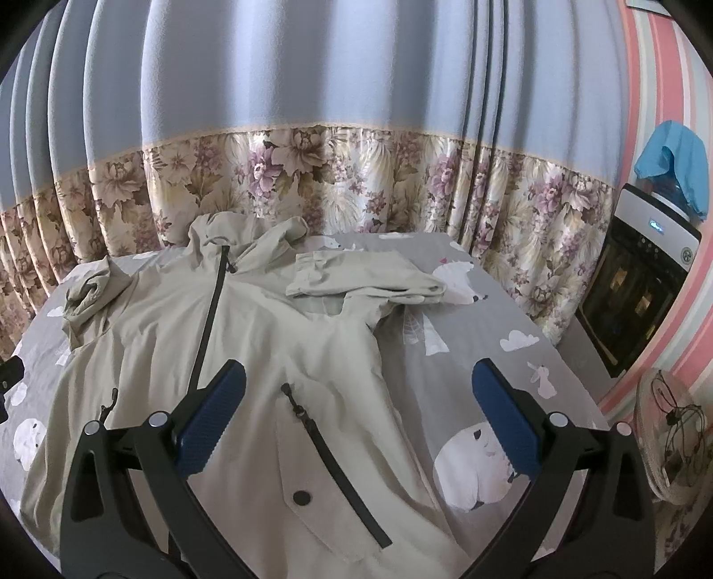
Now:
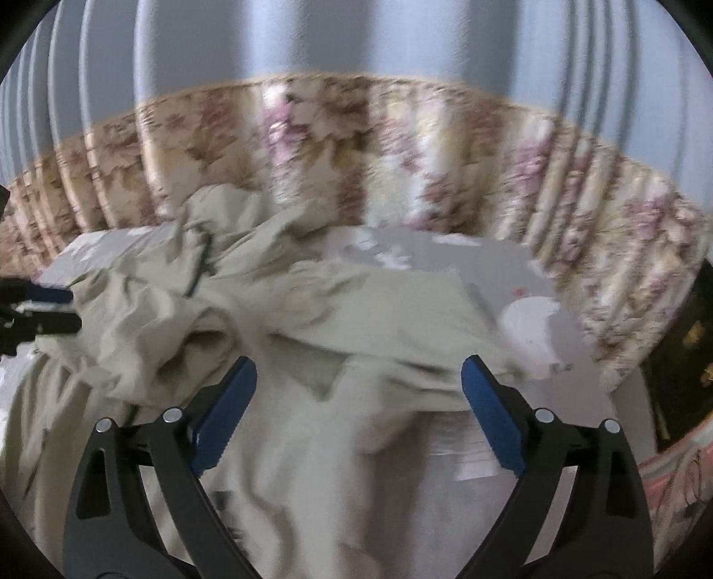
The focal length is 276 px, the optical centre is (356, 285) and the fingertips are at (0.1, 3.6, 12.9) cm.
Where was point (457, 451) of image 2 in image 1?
[421, 339]
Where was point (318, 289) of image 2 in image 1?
[316, 265]
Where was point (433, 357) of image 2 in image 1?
[395, 282]
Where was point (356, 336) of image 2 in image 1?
[347, 282]
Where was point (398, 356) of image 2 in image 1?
[374, 285]
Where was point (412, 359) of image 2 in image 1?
[383, 285]
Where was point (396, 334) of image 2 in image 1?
[370, 276]
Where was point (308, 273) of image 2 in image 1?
[307, 258]
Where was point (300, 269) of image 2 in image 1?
[301, 257]
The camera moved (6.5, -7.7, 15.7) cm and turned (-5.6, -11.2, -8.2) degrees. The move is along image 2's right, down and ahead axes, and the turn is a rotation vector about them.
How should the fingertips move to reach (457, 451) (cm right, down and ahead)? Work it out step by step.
Match in image 1: (421, 339)
Lens distortion: too large to triangulate
Depth ≈ 18.2 cm
Right of the camera ≈ 8.1 cm
Down from the camera ≈ 13.4 cm
Offset = (right, down, depth) - fingertips = (8.1, 13.4, 18.2) - (0.1, 3.6, 12.9) = (8.0, 9.8, 5.3) cm
Between the fingers? no
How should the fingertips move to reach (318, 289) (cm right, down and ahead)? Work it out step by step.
Match in image 1: (316, 265)
Lens distortion: small
Corrected for the turn = (316, 265) rotated by (5.6, 11.2, 8.2) degrees = (375, 236)
Shift in x = 375 - 318 = 57 px
Pixels from centre = 375 - 356 = 19 px
Depth = (focal length · move right - pixels from centre · move ahead) / shift = (276 · 6.5 - 19 · 15.7) / 57 = (1794 - 298.3) / 57 = 1495.7 / 57 = 26.2 cm
Right of the camera = (x - centre x) · depth / focal length = (318 - 356) · 26.2 / 276 = -3.6 cm
Down from the camera = (y - centre y) · depth / focal length = (289 - 285) · 26.2 / 276 = 0.4 cm
Offset = (right, down, depth) - fingertips = (-3.6, 0.4, 26.2) - (0.1, 3.6, 12.9) = (-3.7, -3.2, 13.3) cm
Between the fingers? no
